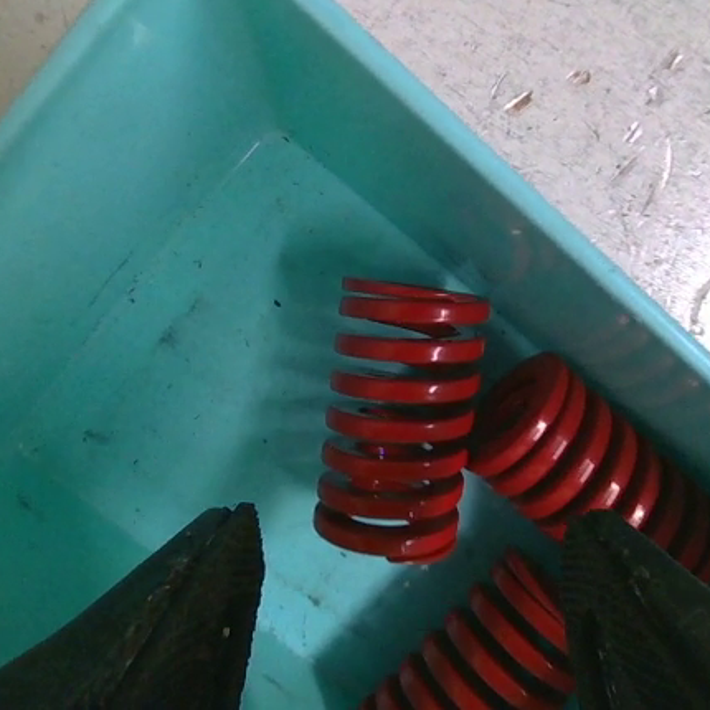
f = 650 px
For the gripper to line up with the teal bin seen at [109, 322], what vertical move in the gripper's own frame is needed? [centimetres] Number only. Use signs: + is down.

-1.3

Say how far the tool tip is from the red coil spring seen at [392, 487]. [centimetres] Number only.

2.7

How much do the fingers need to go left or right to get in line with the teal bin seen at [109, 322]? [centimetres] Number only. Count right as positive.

-6.6

